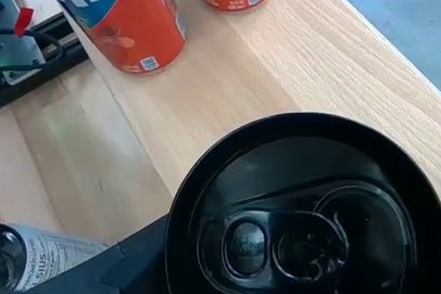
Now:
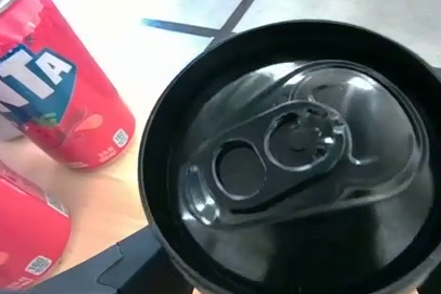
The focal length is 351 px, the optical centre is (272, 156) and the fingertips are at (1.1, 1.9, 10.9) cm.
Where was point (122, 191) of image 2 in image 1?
[231, 42]
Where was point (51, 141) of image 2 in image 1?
out of view
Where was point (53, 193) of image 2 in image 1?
[183, 14]
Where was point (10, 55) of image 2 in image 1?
out of view
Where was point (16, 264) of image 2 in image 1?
[136, 53]
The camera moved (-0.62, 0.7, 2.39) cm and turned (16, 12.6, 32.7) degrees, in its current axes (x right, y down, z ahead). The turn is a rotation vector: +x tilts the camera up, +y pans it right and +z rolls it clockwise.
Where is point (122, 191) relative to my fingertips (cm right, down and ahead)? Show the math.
Same point in image 1: (231, 42)
Lens distortion: small
Without the rotation = (231, 42) rotated by (-16, -12.6, -32.7) degrees = (126, 198)
Disparity in y = 198 - 191 = 7 px, too small to triangulate
Depth: about 24.3 cm
Right of the camera = (x - centre x) * depth / focal length = (122 - 272) * 24.3 / 351 = -10.4 cm
Down from the camera = (y - centre y) * depth / focal length = (191 - 156) * 24.3 / 351 = 2.4 cm
Offset = (right, down, depth) - fingertips = (-10.4, 2.4, 24.3) - (1.1, 1.9, 10.9) = (-11.5, 0.5, 13.4) cm
Between the fingers? no
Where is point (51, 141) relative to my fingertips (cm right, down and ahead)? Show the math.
Same point in image 1: out of view, so can't triangulate
Depth: about 22.1 cm
Right of the camera: about -14.1 cm
Down from the camera: about -1.0 cm
Offset = (right, down, depth) - fingertips = (-14.1, -1.0, 22.1) - (1.1, 1.9, 10.9) = (-15.2, -2.9, 11.2) cm
Between the fingers? no
